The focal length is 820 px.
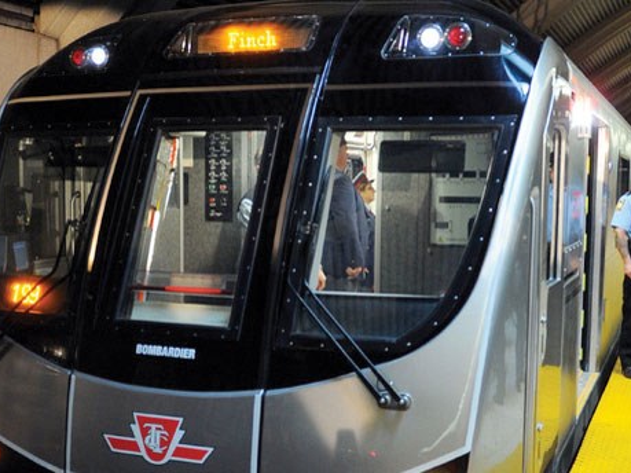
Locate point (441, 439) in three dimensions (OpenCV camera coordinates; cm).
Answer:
(38, 62, 249)

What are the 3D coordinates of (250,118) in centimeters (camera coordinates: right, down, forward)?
(-22, -41, 284)

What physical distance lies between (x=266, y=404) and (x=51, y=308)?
89cm

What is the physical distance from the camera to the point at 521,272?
2.73 m

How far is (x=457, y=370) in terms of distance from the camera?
8.22 ft

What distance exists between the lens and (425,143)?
2860 mm

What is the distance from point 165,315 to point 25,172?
0.93 meters

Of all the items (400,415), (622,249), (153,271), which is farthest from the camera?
(622,249)

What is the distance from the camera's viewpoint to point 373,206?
3209 mm

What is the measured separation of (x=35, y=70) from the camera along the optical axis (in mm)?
3344

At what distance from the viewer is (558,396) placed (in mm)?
3652

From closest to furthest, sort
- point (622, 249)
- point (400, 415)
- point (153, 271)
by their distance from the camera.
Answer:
point (400, 415) < point (153, 271) < point (622, 249)

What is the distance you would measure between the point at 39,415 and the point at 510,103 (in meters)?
1.91

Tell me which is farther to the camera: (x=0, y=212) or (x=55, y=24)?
(x=55, y=24)

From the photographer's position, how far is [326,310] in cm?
262

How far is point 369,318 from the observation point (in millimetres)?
2697

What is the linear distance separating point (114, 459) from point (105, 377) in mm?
270

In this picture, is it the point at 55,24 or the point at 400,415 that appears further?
the point at 55,24

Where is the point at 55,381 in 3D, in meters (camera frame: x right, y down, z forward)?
(-0.89, 0.50, 2.78)

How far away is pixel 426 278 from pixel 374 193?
41 cm

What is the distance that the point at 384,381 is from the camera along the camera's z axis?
250cm

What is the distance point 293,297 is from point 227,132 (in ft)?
2.45

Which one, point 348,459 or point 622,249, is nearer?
point 348,459
